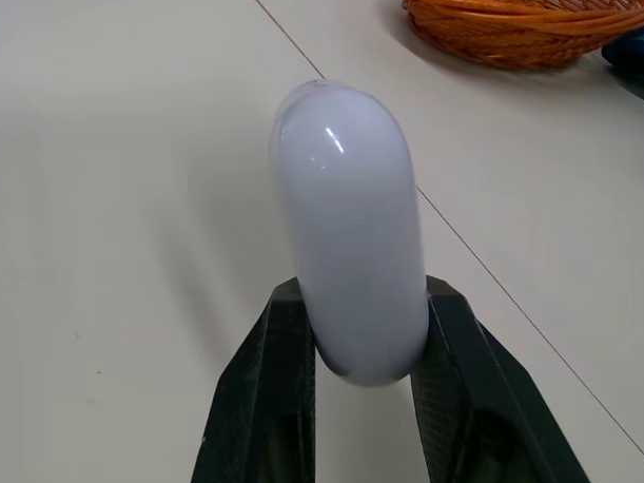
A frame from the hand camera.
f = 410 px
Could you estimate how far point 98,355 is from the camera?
0.187 m
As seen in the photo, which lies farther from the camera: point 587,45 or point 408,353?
point 587,45
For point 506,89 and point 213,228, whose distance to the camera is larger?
point 506,89
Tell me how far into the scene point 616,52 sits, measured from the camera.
0.393 m
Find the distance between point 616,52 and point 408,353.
0.466 m
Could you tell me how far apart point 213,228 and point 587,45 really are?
0.367 m
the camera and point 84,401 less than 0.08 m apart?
no
